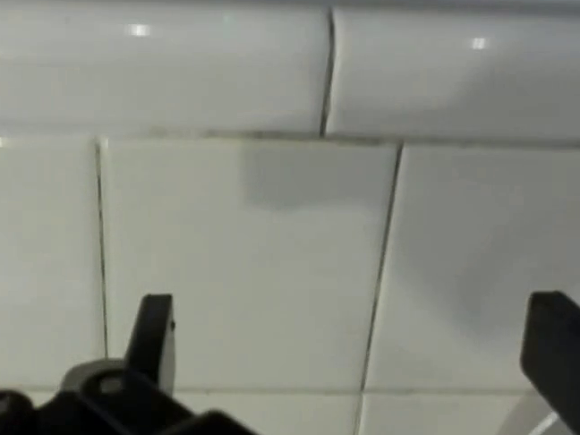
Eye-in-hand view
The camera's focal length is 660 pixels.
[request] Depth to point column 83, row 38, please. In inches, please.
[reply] 8.4
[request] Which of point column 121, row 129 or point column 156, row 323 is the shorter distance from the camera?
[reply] point column 156, row 323
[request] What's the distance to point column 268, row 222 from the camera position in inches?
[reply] 9.9
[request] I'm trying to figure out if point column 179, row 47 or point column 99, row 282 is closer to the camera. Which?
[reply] point column 179, row 47
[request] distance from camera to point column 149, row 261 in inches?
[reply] 9.9
